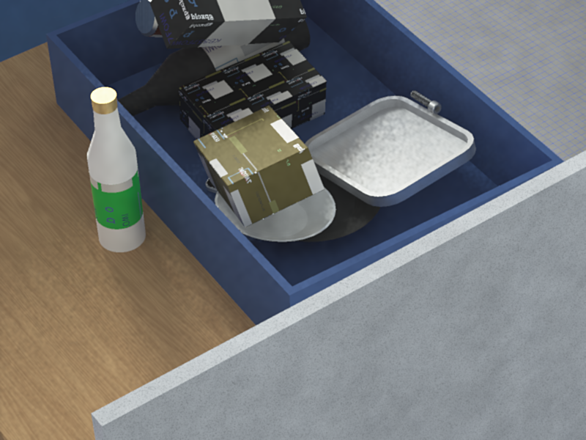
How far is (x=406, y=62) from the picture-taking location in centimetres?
250.1

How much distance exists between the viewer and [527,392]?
218.5cm

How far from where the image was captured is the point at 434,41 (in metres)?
3.901

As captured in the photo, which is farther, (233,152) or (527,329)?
(233,152)

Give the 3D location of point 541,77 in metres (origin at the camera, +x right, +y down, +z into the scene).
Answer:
(0.507, -0.290, 3.802)

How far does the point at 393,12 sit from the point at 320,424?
2.128 metres

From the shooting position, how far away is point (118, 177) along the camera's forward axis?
2.275 metres

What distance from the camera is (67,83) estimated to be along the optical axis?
8.225 feet

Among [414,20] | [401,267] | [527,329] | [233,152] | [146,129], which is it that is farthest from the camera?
[414,20]

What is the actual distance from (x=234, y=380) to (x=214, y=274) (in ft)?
1.609

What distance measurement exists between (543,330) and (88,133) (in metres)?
0.724

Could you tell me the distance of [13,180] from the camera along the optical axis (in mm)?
2466

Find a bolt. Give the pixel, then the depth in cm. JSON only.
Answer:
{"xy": [427, 102], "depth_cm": 241.8}

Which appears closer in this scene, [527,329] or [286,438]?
[286,438]

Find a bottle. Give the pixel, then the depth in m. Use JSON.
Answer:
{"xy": [114, 178], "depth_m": 2.275}

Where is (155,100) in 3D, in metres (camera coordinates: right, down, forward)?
(-0.185, -0.161, 2.516)

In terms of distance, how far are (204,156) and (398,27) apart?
352 millimetres

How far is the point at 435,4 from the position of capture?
13.110 ft

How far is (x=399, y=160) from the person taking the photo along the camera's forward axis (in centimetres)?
237.2
